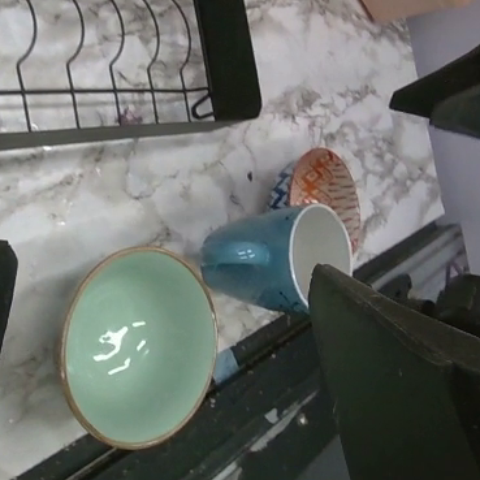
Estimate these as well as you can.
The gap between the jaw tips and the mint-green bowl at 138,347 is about 22.4 cm.
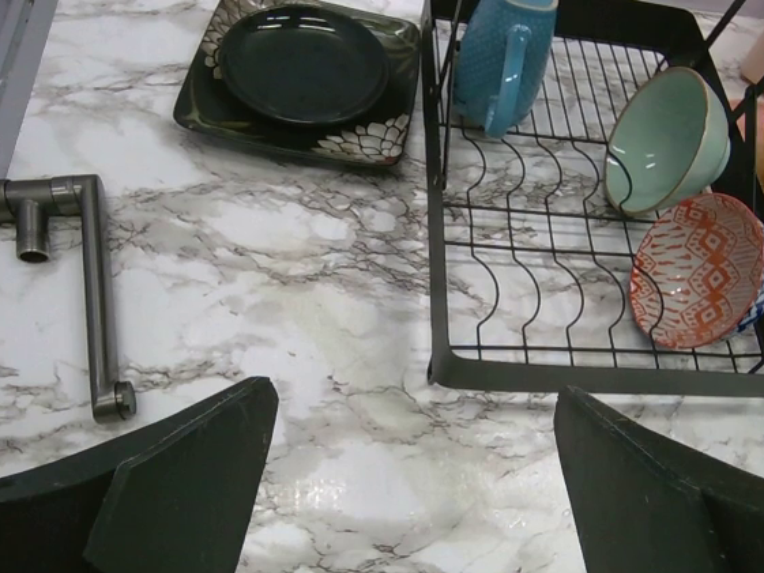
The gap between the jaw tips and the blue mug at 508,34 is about 36.5 cm.
